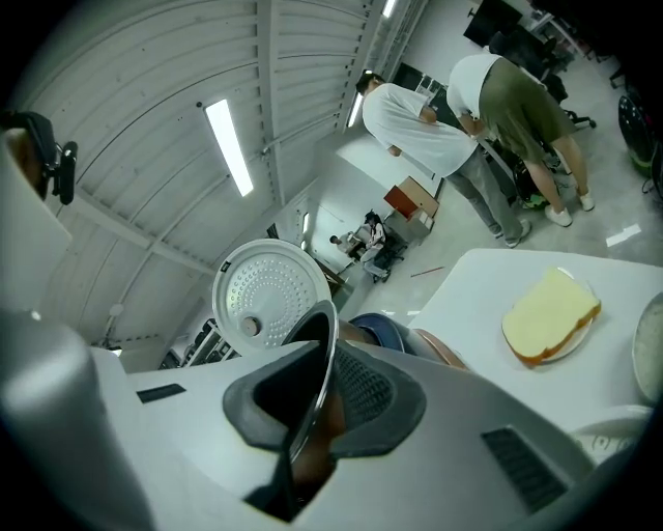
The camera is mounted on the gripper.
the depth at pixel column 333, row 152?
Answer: approximately 9.1 ft
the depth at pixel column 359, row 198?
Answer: approximately 11.0 ft
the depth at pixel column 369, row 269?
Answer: approximately 9.5 ft
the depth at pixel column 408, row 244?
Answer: approximately 9.3 ft
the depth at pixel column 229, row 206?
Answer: approximately 7.2 ft
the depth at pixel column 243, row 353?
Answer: approximately 0.9 ft
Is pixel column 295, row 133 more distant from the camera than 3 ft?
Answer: yep
